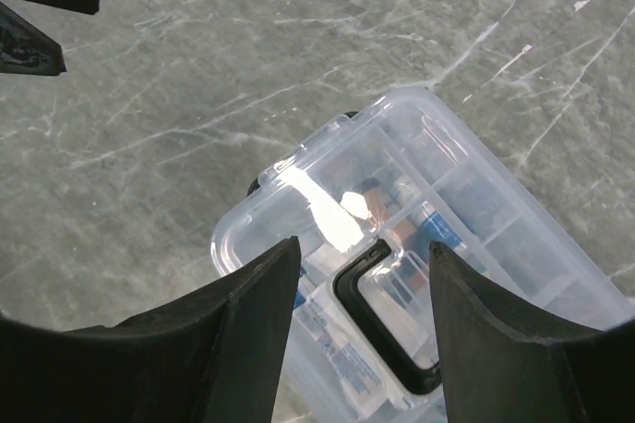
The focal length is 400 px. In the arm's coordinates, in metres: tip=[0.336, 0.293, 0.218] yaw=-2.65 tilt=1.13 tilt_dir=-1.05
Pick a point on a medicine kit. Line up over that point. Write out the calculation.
Medicine kit: at (393, 183)
Going straight down, the gripper lands at: (374, 268)
Offset right in the image: about 0.011 m
Offset up in the image: about 0.048 m
Image right, in the arm's axes = (cos(yaw), sin(yaw)) = (cos(-2.65), sin(-2.65)) = (-0.882, -0.472)
Image up, in the arm's axes = (-sin(yaw), cos(yaw)) = (0.472, -0.882)
Move = offset right * image right + offset up * image up = 0.011 * (-0.882, -0.472) + 0.048 * (0.472, -0.882) = (0.013, -0.048) m
Target = tip + move = (0.336, 0.293) + (0.013, -0.048) = (0.349, 0.245) m
Distance to move = sqrt(0.013^2 + (-0.048)^2) = 0.050 m
Lined up before moving (within 0.02 m)? 0.050 >= 0.02, so no
